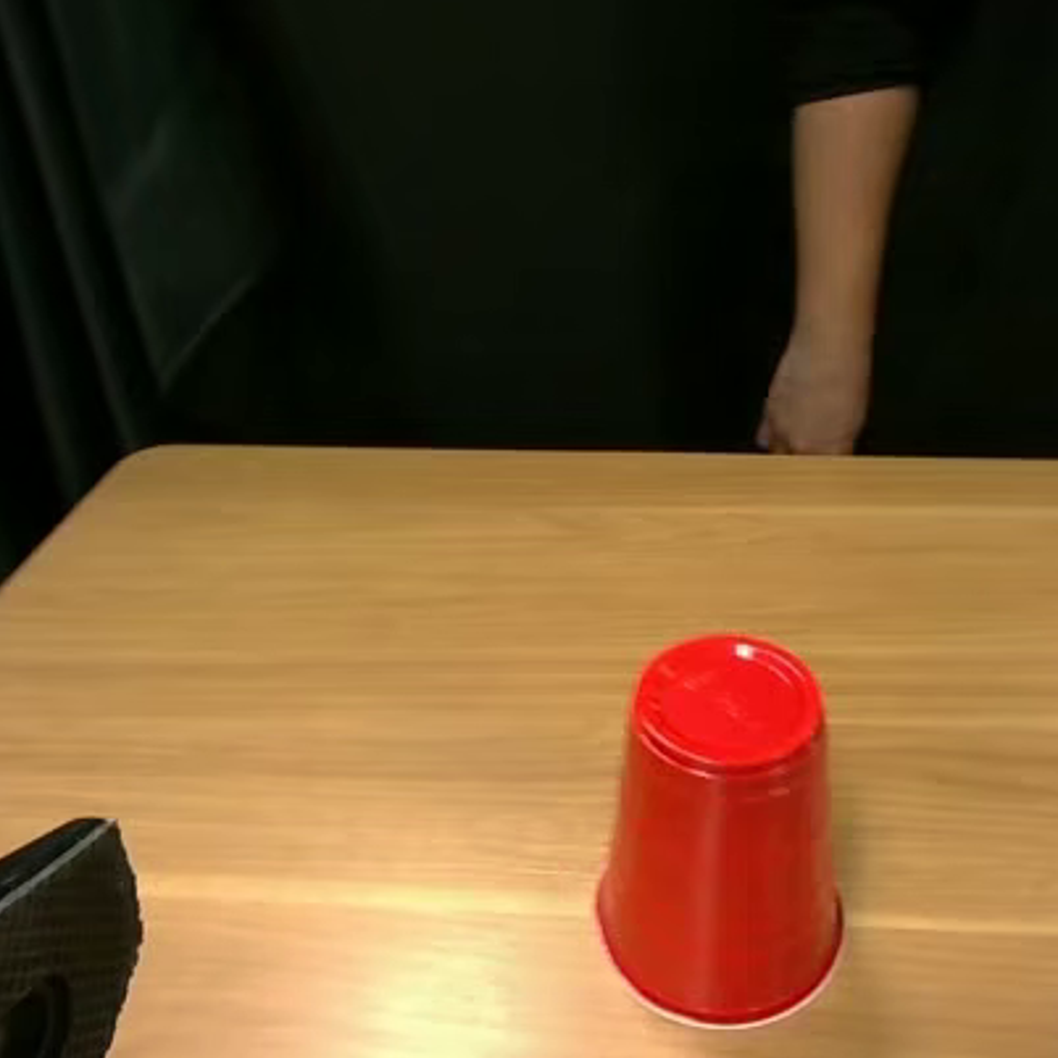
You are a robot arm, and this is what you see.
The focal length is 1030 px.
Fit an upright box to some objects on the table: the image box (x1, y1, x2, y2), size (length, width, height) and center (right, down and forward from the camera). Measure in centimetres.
red plastic cup: [597, 637, 842, 1026], [7.5, 7.3, 11.3], [6.4, 11.0, 35.3] cm

